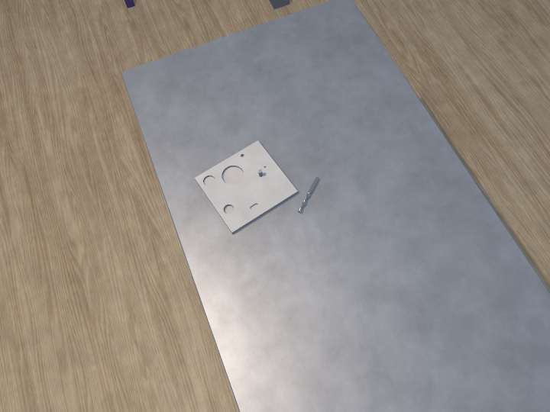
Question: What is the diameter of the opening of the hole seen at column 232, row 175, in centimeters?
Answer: 4 centimeters

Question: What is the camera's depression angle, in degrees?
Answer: 66 degrees

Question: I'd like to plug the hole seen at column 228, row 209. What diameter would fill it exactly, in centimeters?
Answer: 2 centimeters

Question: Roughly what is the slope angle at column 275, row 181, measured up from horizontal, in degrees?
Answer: 0 degrees

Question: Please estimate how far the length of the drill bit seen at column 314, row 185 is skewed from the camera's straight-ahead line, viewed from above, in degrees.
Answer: 32 degrees

